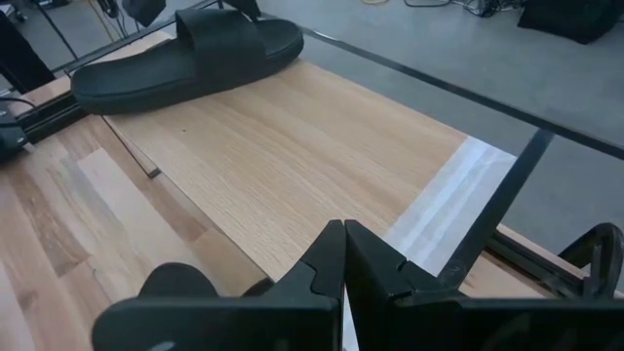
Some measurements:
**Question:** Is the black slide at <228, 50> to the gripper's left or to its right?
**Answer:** left

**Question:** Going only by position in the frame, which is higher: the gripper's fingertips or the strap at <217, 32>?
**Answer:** The strap at <217, 32> is higher in the frame.

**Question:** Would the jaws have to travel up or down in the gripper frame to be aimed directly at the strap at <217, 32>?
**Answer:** Move the gripper up.

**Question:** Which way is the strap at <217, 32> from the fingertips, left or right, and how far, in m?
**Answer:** Best guess: 0.105 m left.

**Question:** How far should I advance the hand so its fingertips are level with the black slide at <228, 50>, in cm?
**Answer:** 24.1 cm from the fingertips.

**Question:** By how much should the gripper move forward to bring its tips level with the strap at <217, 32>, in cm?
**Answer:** Still 24.5 cm.

